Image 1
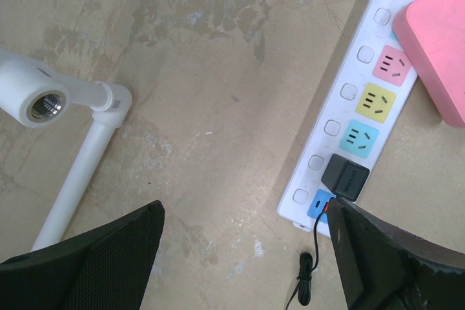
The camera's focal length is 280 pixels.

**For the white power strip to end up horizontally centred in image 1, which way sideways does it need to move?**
left

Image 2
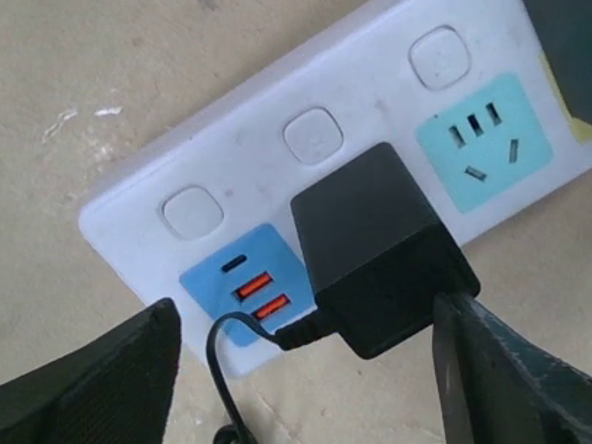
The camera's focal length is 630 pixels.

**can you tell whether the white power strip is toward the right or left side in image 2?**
right

